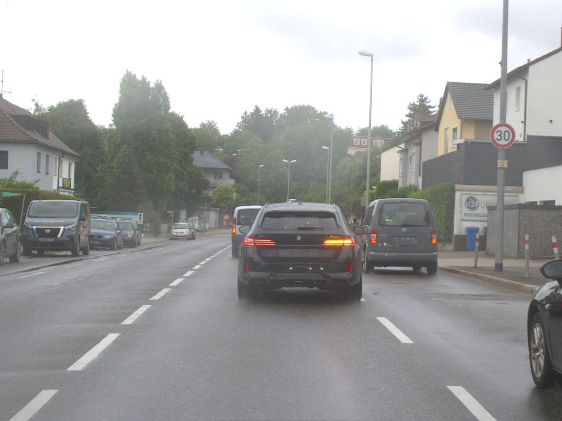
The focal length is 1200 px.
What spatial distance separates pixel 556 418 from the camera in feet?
27.8

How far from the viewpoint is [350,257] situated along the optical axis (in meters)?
17.2

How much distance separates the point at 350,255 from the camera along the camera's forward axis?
1718 cm

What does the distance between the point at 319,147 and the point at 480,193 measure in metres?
37.2

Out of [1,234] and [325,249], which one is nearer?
[325,249]

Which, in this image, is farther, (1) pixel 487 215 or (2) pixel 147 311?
(1) pixel 487 215

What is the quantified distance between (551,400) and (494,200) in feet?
148

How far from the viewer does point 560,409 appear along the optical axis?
349 inches

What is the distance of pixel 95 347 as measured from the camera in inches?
477

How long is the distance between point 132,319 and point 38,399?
20.0ft

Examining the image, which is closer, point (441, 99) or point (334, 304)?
point (334, 304)

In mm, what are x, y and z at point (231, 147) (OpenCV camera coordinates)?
(-714, -905, 17311)

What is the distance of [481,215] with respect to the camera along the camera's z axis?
53.3 meters

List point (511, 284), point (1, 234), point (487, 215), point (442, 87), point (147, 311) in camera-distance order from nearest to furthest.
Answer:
point (147, 311), point (511, 284), point (442, 87), point (1, 234), point (487, 215)

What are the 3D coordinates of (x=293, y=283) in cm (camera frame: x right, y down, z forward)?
(18, 104, 1718)

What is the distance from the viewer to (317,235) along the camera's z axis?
56.4ft

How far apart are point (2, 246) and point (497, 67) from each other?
12.9m

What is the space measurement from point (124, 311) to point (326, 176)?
3.45 m

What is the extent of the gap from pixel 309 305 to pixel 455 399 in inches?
325

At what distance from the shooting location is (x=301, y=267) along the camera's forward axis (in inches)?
664

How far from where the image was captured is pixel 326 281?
672 inches

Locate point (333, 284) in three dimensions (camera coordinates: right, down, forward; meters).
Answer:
(0.74, 1.04, 17.07)

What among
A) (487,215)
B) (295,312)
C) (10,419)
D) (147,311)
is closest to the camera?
(10,419)
